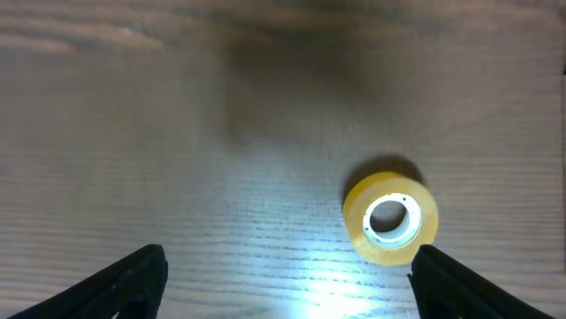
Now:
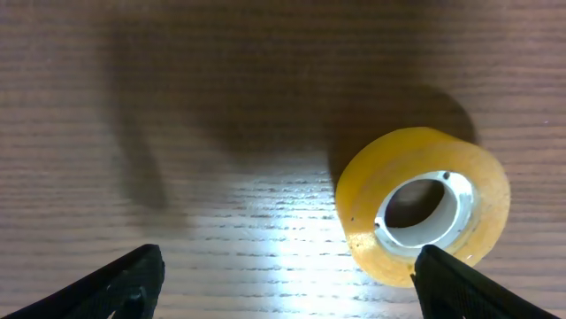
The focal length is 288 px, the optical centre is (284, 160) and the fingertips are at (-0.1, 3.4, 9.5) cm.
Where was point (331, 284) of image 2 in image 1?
[341, 272]
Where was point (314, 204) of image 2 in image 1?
[330, 217]
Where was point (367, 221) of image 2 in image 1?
[359, 222]
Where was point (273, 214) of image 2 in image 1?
[306, 223]
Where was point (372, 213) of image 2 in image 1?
[361, 217]
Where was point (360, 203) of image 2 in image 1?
[354, 211]
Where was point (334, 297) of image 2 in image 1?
[344, 281]
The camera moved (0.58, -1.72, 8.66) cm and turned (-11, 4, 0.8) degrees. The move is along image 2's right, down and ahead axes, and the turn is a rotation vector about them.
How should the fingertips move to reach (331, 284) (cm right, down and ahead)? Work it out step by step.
Match in image 1: (341, 272)
Lens distortion: small
Without the rotation = (341, 272) rotated by (11, -4, -0.8) degrees = (319, 211)
Parallax in y = 211 - 284 = -73 px
Pixels from centre = 211 - 160 = 51 px
Depth = (focal length * move down - pixels from centre * move ahead) / parallax = (288 * (-1.72) - 51 * 8.66) / (-73) = (-495.36 - 441.66) / (-73) = -937.02 / (-73) = 12.8 cm
Right of the camera = (x - centre x) * depth / focal length = (331 - 284) * 12.8 / 288 = 2.1 cm
Down from the camera = (y - centre y) * depth / focal length = (284 - 160) * 12.8 / 288 = 5.5 cm
Offset = (right, down, depth) - fingertips = (2.1, 5.5, 12.8) - (-0.1, 3.4, 9.5) = (2.2, 2.1, 3.3) cm
Is that point where the fingertips would close? no
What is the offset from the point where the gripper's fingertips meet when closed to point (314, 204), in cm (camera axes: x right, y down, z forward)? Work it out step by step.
Match in image 1: (330, 217)
Lens distortion: small
Without the rotation = (330, 217) rotated by (11, -4, -0.8) degrees = (309, 160)
Parallax in y = 160 - 204 = -44 px
Pixels from centre = 160 - 160 = 0 px
Depth = (focal length * move down - pixels from centre * move ahead) / parallax = (288 * (-1.72) - 0 * 8.66) / (-44) = (-495.36 - 0) / (-44) = -495.36 / (-44) = 11.3 cm
Right of the camera = (x - centre x) * depth / focal length = (314 - 284) * 11.3 / 288 = 1.2 cm
Down from the camera = (y - centre y) * depth / focal length = (204 - 160) * 11.3 / 288 = 1.7 cm
Offset = (right, down, depth) - fingertips = (1.2, 1.7, 11.3) - (-0.1, 3.4, 9.5) = (1.3, -1.7, 1.8) cm
Is that point where the fingertips would close? no
